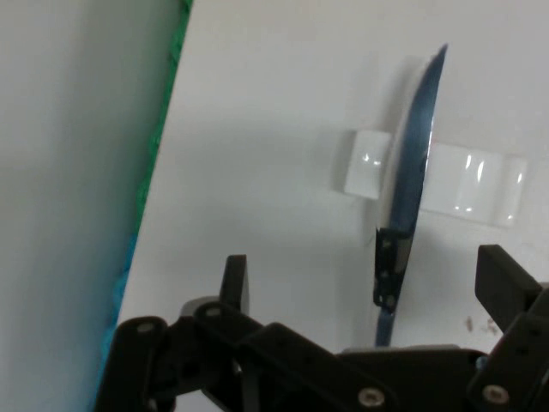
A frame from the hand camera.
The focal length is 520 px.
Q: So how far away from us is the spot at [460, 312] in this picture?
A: 9.8 in
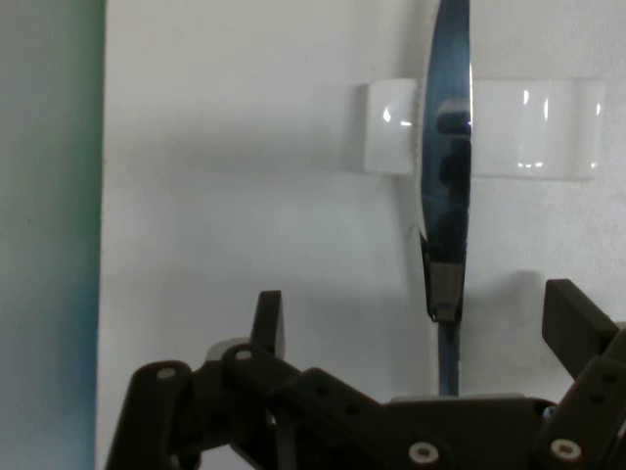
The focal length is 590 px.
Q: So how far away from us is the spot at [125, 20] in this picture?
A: 9.3 in
